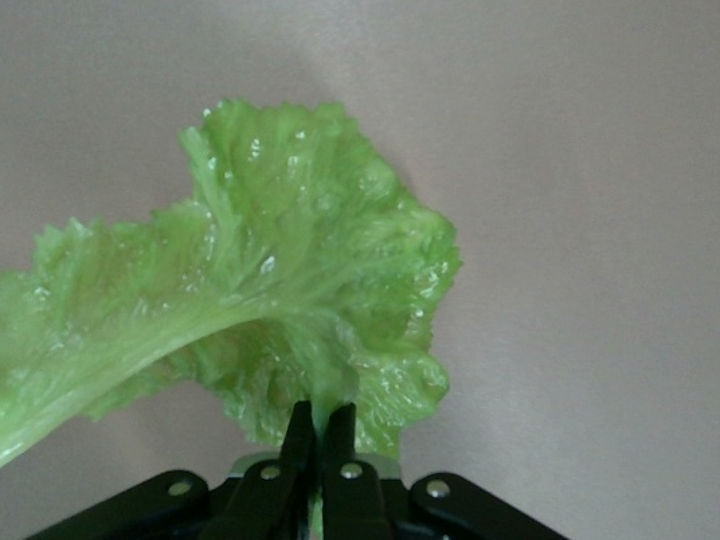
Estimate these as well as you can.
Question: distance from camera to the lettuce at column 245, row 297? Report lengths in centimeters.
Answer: The lettuce at column 245, row 297 sits about 14 centimeters away.

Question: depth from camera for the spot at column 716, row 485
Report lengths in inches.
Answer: Close to 10 inches.

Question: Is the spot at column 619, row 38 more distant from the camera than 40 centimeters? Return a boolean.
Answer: false

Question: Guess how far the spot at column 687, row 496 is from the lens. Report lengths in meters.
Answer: 0.25 meters or so.

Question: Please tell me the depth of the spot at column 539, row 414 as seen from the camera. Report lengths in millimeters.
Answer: 236 millimeters or so.

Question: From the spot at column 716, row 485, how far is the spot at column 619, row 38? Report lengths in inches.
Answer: Straight line: 8 inches.

